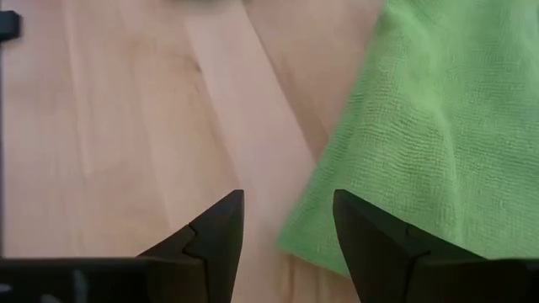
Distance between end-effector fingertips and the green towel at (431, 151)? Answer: Roughly 0.081 meters
